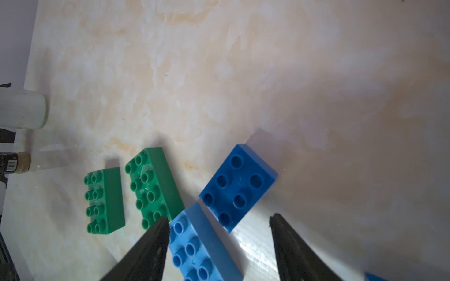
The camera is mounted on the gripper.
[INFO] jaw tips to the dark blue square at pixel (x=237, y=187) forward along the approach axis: 18 millimeters
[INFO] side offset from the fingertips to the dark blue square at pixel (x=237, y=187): right by 11 millimeters
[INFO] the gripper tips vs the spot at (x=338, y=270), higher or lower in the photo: higher
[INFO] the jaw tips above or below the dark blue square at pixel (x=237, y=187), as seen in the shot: below
